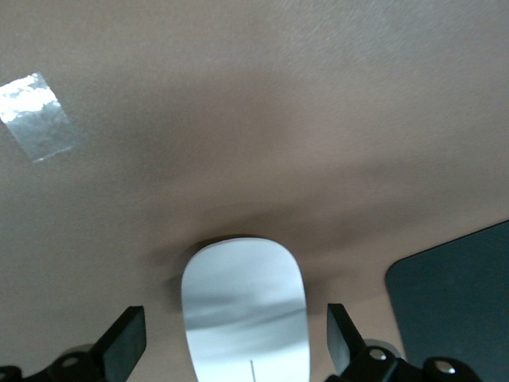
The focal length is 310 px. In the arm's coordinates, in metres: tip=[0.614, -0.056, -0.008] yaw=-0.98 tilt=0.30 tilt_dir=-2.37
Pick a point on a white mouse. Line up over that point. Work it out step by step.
White mouse: at (244, 298)
Spot straight below the gripper: (237, 311)
Gap right in the picture ~ 0.004 m
Gap up in the picture ~ 0.019 m
Picture right, in the arm's axes = (cos(yaw), sin(yaw)) = (cos(-0.98), sin(-0.98)) = (0.557, -0.830)
Picture up, in the arm's axes = (-sin(yaw), cos(yaw)) = (0.830, 0.557)
Move = gap right * picture right + gap up * picture up = 0.004 * (0.557, -0.830) + 0.019 * (0.830, 0.557) = (0.018, 0.007) m
New position = tip + move = (0.614, -0.056) + (0.018, 0.007) = (0.632, -0.049) m
Length of the move = sqrt(0.018**2 + 0.007**2) = 0.019 m
Lined up to begin with (within 0.02 m)? 0.019 < 0.02, so yes
